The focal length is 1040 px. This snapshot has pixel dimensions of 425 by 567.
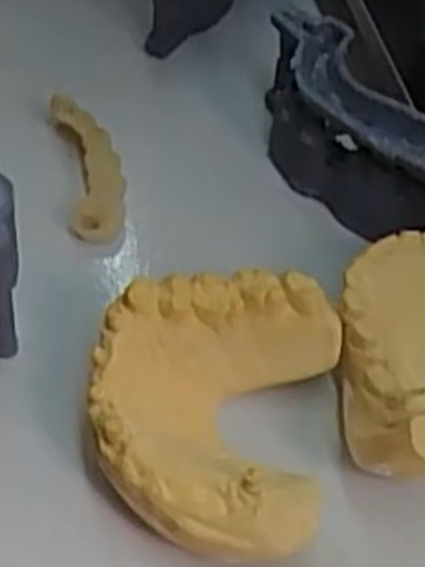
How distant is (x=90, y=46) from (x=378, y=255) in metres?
0.13

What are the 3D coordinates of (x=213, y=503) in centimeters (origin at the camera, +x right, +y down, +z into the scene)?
(0.0, 4.4, 20.9)

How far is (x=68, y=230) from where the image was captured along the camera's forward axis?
272mm

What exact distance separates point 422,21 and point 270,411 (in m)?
0.11

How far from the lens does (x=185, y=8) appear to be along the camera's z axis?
0.31 m

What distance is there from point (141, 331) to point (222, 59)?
11.7 centimetres

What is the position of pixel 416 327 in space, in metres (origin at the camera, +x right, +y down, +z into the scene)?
(0.049, 0.010, 0.248)

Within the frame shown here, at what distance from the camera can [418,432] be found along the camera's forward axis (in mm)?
205

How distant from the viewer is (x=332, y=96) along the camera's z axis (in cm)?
26.6

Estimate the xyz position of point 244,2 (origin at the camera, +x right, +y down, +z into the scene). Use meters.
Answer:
(0.010, -0.090, 0.334)

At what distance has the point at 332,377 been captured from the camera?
24.5cm

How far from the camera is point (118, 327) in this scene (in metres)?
0.23

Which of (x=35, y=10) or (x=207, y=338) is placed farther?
(x=35, y=10)

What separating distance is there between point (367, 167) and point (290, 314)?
0.185ft

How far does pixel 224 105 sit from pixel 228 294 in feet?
0.30

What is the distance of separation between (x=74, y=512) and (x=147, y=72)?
0.14 metres

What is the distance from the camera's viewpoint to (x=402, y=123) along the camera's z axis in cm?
26.0

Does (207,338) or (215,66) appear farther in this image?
(215,66)

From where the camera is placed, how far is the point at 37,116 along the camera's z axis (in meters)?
0.30

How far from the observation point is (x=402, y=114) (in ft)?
0.85
